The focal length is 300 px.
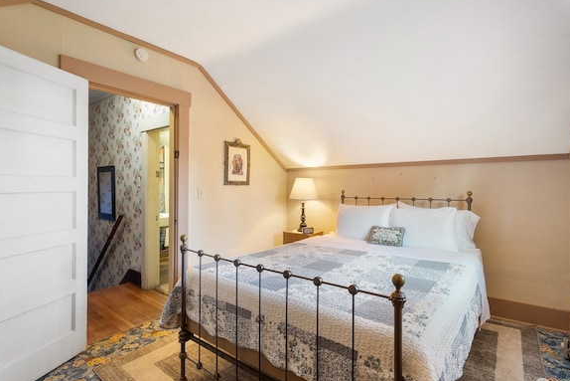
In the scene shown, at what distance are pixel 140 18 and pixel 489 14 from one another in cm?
239

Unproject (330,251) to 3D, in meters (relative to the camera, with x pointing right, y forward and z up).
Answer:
(0.39, 2.57, -0.53)

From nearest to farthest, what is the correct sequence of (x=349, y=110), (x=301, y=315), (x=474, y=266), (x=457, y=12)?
(x=301, y=315), (x=457, y=12), (x=474, y=266), (x=349, y=110)

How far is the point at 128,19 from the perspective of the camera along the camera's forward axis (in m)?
2.26

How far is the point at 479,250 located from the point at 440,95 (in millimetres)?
1419

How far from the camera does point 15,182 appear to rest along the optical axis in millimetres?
1772

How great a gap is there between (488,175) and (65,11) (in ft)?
12.4

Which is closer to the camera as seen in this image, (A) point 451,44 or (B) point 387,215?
(A) point 451,44

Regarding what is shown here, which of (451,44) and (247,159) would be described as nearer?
(451,44)

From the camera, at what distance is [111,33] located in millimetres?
2409

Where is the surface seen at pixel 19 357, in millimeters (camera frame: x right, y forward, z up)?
(-1590, 1816, -1000)

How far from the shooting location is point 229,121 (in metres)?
3.47

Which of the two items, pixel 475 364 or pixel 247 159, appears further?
pixel 247 159

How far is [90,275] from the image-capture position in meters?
4.37

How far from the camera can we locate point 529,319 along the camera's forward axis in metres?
2.64

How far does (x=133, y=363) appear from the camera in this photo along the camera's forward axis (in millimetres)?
2097

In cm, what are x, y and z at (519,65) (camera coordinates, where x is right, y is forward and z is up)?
(162, 202, 86)

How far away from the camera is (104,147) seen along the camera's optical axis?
432 cm

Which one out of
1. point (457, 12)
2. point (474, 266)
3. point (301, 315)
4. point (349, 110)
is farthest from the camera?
point (349, 110)

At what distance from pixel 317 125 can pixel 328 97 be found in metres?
0.47

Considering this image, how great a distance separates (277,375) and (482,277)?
181 cm

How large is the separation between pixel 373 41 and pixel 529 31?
95cm

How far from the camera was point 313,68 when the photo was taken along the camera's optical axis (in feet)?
8.67
